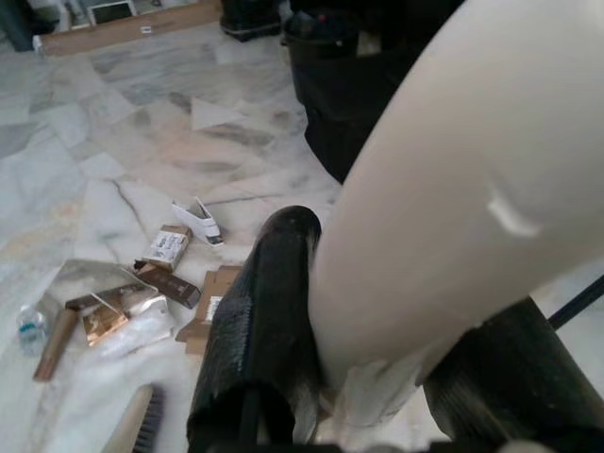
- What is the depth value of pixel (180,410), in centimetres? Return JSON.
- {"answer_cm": 75.0}
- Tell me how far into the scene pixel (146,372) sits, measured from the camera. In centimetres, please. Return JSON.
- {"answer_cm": 80.4}
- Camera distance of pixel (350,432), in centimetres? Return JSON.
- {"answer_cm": 8.7}
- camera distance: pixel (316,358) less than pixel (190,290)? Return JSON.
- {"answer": true}
